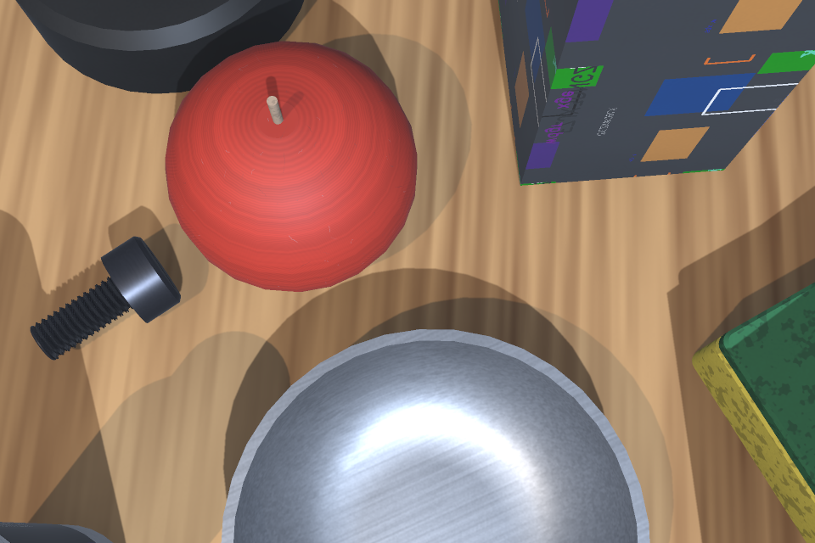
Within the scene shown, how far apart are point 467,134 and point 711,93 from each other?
0.082 metres

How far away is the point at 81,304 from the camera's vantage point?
265mm

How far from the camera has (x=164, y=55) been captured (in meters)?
0.272

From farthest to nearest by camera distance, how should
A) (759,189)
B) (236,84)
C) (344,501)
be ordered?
(759,189) > (344,501) > (236,84)

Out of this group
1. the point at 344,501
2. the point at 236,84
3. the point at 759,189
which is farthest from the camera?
the point at 759,189

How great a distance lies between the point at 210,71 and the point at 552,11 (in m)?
0.088

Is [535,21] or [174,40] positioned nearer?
[535,21]

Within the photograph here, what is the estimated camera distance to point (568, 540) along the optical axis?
25.4 centimetres

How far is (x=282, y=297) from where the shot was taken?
28.1 centimetres

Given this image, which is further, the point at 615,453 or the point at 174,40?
the point at 174,40

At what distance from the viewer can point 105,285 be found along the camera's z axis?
0.267 m

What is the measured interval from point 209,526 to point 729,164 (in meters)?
0.188

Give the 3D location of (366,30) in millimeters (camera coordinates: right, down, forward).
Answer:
(-13, -78, 305)

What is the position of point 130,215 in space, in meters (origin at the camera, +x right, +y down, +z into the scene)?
(-0.084, -0.017, 0.288)

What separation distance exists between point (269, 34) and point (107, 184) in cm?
6.8

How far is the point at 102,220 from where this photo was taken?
0.287 metres

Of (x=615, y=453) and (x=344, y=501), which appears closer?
(x=615, y=453)

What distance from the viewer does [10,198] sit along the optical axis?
0.289m

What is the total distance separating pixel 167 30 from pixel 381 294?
97 millimetres

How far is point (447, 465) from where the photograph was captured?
26.3 cm

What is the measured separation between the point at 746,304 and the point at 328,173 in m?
0.134

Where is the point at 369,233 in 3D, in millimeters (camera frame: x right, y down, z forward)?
(-10, -10, 240)

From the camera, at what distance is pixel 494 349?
246 mm
